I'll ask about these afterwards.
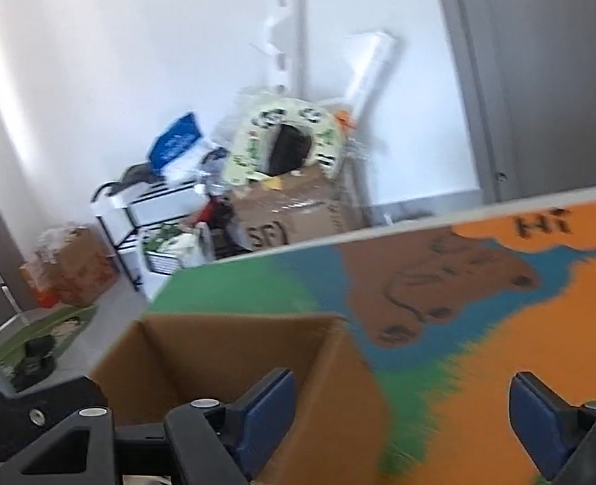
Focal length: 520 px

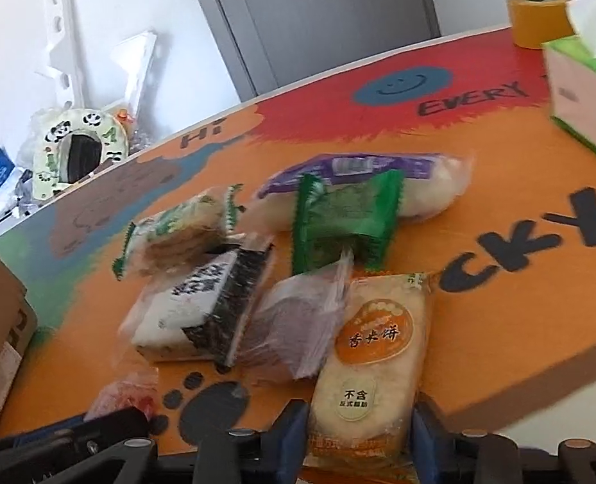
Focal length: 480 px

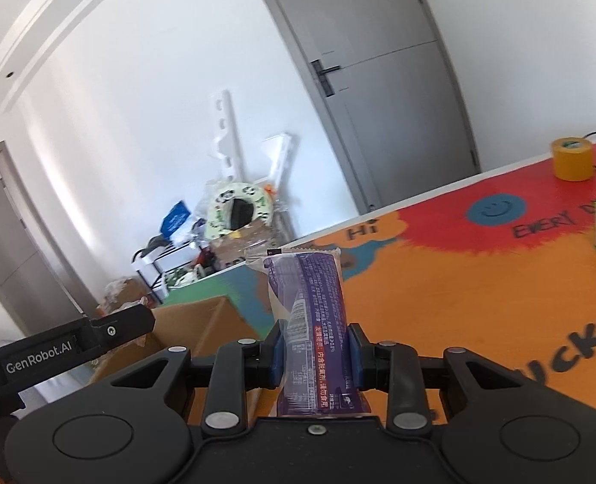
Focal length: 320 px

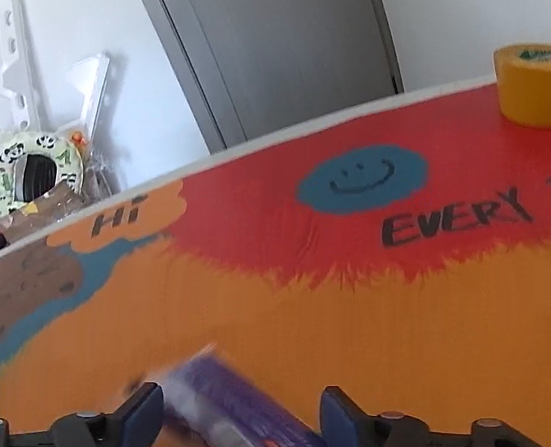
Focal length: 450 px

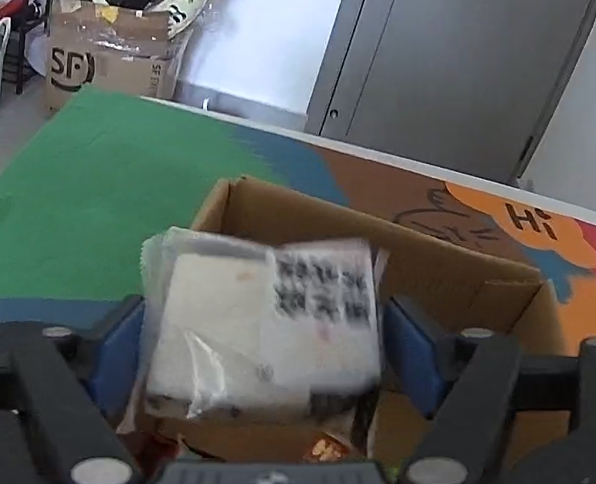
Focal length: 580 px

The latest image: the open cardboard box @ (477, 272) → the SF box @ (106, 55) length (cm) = 156
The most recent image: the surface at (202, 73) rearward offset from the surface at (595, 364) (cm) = 183
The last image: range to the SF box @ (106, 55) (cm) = 155
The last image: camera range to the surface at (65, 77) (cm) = 161
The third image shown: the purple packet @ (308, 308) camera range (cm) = 13
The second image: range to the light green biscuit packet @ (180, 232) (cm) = 25
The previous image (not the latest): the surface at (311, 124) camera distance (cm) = 43
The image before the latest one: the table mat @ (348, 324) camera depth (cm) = 21
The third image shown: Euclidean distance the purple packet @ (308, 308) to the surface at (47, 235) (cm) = 298
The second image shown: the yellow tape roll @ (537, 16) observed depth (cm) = 40
